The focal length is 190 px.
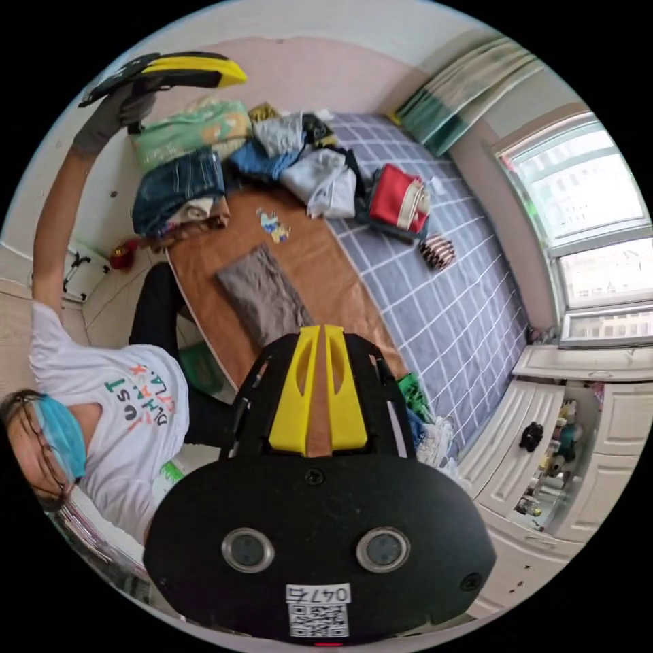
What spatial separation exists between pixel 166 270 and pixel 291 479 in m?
1.20

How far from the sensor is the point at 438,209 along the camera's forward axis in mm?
1300

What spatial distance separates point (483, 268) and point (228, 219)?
6.997 feet

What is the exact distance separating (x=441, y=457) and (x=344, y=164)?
6.925ft

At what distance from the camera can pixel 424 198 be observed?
0.98 m

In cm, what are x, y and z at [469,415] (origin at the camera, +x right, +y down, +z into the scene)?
(124.0, 71.7, 133.6)

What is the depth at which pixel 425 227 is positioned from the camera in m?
1.01

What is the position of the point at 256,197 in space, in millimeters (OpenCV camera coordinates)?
(-416, -781, 896)

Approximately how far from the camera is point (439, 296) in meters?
1.27

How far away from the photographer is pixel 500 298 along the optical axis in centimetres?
153.6

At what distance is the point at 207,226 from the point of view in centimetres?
80.3

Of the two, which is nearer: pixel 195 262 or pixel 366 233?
pixel 195 262

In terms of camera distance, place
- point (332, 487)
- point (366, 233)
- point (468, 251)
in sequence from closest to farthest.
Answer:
point (332, 487)
point (366, 233)
point (468, 251)

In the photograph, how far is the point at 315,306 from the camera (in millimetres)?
1006

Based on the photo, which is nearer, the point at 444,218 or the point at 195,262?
the point at 195,262

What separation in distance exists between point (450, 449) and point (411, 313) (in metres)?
1.19

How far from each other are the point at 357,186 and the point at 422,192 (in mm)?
433

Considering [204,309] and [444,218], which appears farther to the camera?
[444,218]

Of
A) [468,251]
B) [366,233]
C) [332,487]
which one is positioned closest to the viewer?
[332,487]

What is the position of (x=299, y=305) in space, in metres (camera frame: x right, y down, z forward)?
(-0.152, -0.148, 0.976)

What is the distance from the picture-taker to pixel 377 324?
1112 millimetres

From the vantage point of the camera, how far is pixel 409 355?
1.17m

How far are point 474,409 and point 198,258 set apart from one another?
91.16 inches
